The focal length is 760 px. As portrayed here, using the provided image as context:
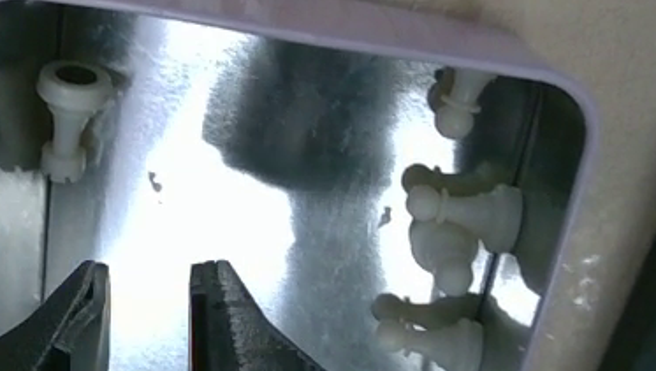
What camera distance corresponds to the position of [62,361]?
90 millimetres

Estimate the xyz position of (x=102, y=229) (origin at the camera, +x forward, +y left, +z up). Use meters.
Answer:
(0.195, 0.060, -0.012)

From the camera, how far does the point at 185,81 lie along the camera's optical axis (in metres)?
0.181

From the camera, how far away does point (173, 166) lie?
18.8 centimetres

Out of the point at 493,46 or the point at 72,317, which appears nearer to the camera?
the point at 72,317

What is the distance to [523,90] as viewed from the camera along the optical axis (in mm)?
176

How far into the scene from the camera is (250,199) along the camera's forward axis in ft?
0.624

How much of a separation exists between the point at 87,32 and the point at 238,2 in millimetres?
51

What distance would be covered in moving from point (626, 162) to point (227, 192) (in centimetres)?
9.2

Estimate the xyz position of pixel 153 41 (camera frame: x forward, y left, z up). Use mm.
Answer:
(178, 42, 35)

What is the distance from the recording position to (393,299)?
7.72 inches

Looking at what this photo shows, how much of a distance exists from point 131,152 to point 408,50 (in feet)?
0.287

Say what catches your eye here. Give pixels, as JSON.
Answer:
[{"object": "shiny metal tray", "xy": [269, 6]}]

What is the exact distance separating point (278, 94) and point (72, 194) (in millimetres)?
61

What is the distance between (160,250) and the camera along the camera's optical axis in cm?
19.6

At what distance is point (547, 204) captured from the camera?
0.150 metres

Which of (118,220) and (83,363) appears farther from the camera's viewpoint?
(118,220)

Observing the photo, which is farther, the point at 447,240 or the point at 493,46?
the point at 447,240
